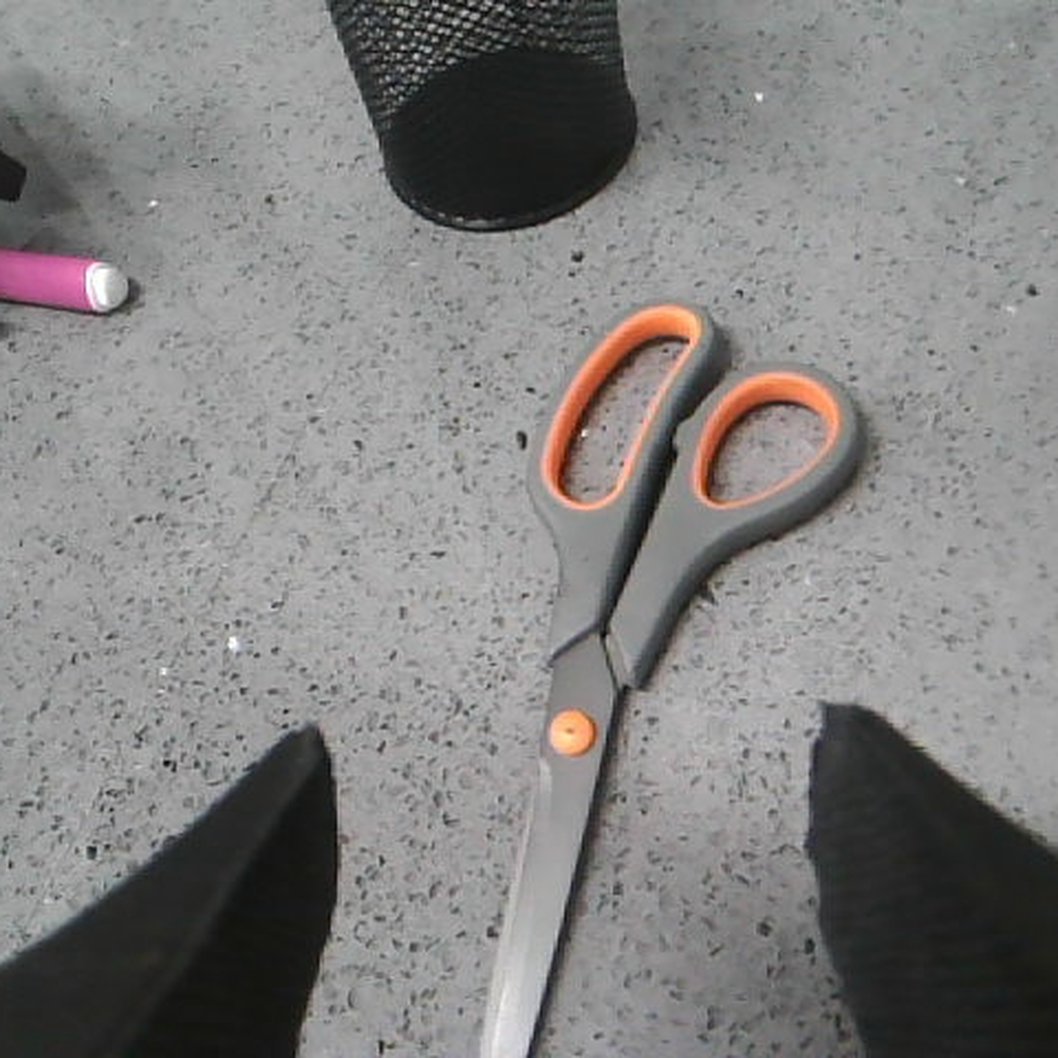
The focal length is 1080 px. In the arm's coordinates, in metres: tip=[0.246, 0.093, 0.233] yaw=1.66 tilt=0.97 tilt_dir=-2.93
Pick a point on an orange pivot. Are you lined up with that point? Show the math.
Orange pivot: at (571, 732)
Going straight down, the gripper lands at: (700, 997)
Gap right in the image ≈ -0.021 m
Gap up in the image ≈ 0.052 m
Image right, in the arm's axes = (cos(yaw), sin(yaw)) = (cos(1.66), sin(1.66)) = (-0.089, 0.996)
Image up, in the arm's axes = (-sin(yaw), cos(yaw)) = (-0.996, -0.089)
Move = gap right × image right + gap up × image up = -0.021 × (-0.089, 0.996) + 0.052 × (-0.996, -0.089) = (-0.050, -0.026) m
Goal = tip + move = (0.246, 0.093) + (-0.050, -0.026) = (0.196, 0.067) m
Distance to move = √((-0.050)² + (-0.026)²) = 0.056 m
Lined up (within 0.02 m)? 0.056 ≥ 0.02, so no
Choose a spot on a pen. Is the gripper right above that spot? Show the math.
Pen: at (20, 276)
Going straight down, the gripper lands at: (700, 997)
Gap right in the image ≈ -0.188 m
Gap up in the image ≈ 0.215 m
Image right, in the arm's axes = (cos(yaw), sin(yaw)) = (cos(1.66), sin(1.66)) = (-0.089, 0.996)
Image up, in the arm's axes = (-sin(yaw), cos(yaw)) = (-0.996, -0.089)
Move = gap right × image right + gap up × image up = -0.188 × (-0.089, 0.996) + 0.215 × (-0.996, -0.089) = (-0.197, -0.206) m
Goal = tip + move = (0.246, 0.093) + (-0.197, -0.206) = (0.049, -0.113) m
Distance to move = √((-0.197)² + (-0.206)²) = 0.285 m
Lined up (within 0.02 m)? 0.285 ≥ 0.02, so no
